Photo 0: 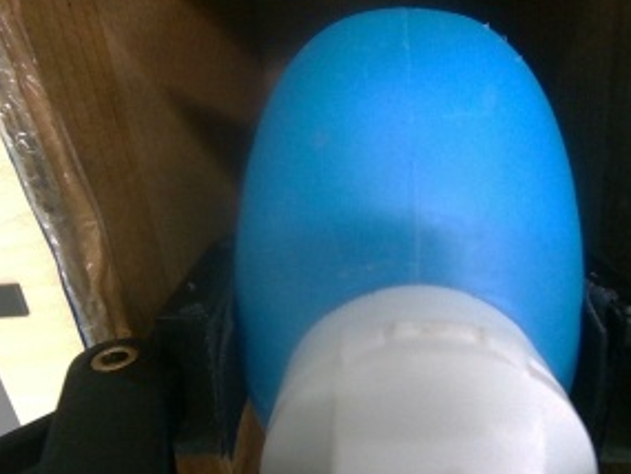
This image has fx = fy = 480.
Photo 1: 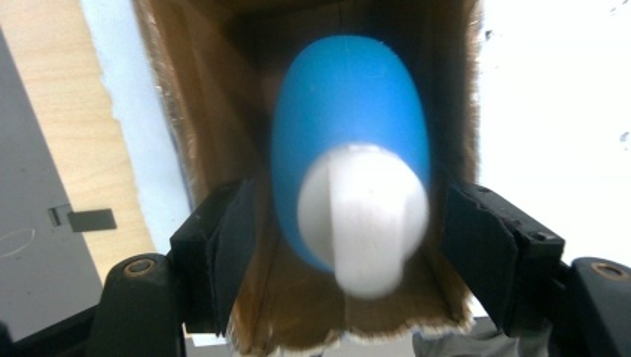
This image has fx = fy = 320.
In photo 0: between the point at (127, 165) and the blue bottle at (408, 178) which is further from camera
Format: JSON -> {"result": "point at (127, 165)"}
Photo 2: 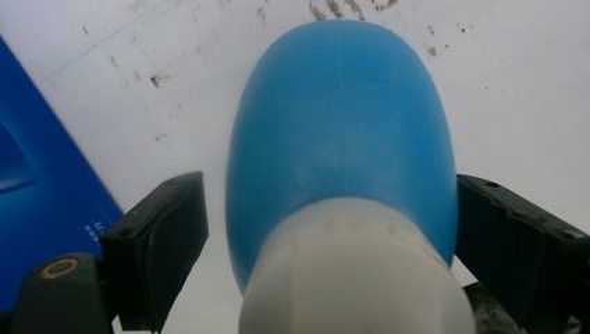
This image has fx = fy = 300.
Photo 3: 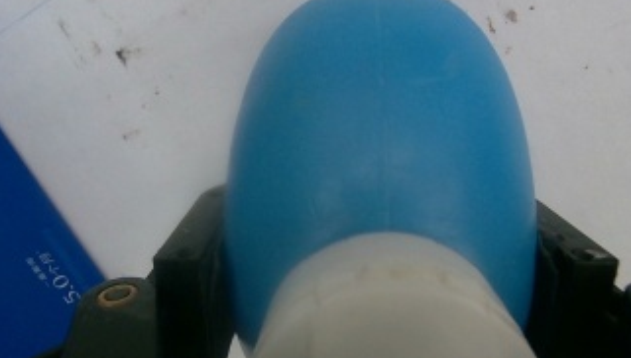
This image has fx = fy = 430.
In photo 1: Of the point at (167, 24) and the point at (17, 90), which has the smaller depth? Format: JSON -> {"result": "point at (167, 24)"}
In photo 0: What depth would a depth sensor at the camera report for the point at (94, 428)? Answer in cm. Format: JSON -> {"result_cm": 5.7}
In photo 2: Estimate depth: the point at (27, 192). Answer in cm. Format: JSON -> {"result_cm": 18.4}
